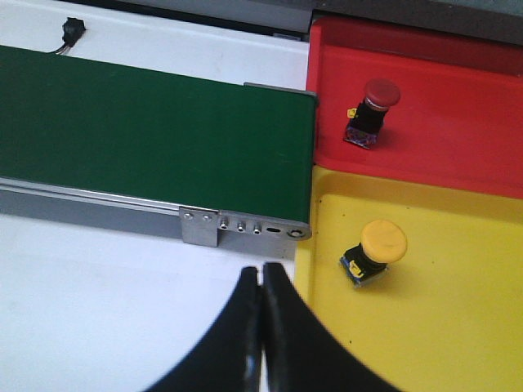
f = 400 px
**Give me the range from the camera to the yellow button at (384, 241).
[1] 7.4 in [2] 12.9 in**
[2]

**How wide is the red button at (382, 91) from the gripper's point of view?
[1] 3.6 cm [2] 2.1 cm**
[1]

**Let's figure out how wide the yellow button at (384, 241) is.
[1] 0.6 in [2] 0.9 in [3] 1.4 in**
[3]

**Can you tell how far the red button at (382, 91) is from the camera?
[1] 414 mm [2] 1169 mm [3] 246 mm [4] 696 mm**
[1]

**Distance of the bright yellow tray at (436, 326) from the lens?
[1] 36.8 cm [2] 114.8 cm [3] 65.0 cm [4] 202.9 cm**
[1]

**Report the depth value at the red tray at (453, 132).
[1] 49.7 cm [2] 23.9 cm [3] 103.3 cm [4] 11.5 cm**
[1]

